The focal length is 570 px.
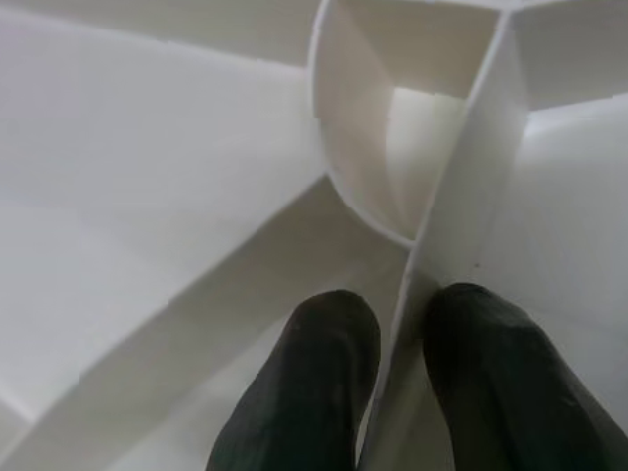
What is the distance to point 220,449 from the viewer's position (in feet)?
0.22

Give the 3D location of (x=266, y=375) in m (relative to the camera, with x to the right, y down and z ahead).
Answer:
(-0.006, 0.018, 0.072)

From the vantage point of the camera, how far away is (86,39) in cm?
17.2

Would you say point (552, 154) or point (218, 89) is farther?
point (218, 89)

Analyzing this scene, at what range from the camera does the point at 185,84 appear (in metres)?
0.16

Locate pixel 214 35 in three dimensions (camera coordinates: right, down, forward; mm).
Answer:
(-25, -50, 148)

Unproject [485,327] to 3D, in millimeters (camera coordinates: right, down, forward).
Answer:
(23, 12, 74)

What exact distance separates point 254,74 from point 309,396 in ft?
0.33

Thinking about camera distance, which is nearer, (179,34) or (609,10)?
(609,10)

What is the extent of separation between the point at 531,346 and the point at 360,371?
2.3 centimetres

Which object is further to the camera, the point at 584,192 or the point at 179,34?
the point at 179,34

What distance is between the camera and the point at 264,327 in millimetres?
122

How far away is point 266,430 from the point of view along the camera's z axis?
6.2cm

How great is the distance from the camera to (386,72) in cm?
12.0

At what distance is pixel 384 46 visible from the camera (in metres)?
0.12

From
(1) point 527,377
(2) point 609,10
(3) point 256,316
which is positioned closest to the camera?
(1) point 527,377

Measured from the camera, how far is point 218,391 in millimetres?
129

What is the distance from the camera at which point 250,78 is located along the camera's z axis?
5.79 inches

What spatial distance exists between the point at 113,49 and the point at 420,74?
9.5 cm

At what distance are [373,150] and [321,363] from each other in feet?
0.19

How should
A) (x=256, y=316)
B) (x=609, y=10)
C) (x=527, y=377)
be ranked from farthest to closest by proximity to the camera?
1. (x=256, y=316)
2. (x=609, y=10)
3. (x=527, y=377)

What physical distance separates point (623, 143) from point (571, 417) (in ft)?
0.21
